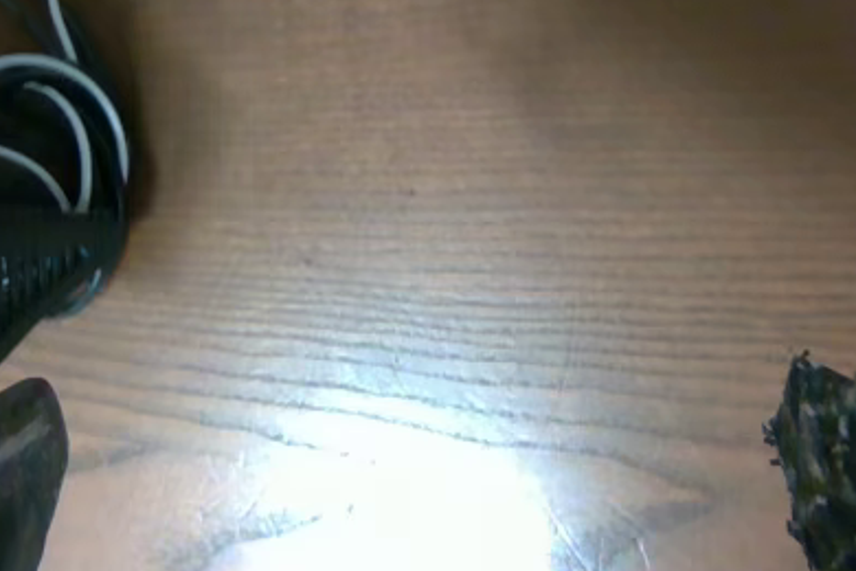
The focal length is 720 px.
Query: The coil at pixel column 38, row 130 within 10 cm of the fingers' ends? (Y/N)
Result: N
